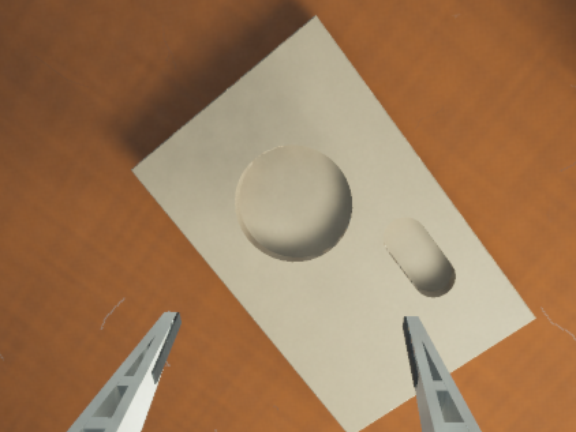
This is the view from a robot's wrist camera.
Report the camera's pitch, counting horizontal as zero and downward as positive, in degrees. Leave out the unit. 76
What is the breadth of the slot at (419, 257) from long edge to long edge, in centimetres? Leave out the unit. 1.5
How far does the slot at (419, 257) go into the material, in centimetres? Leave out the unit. 0.6
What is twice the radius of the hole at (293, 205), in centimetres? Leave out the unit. 4.0
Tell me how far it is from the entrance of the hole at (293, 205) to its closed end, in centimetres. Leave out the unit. 0.6
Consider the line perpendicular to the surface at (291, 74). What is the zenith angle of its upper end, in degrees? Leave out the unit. 0
